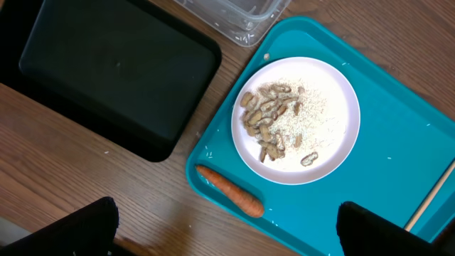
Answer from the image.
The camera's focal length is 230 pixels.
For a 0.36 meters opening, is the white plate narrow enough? Yes
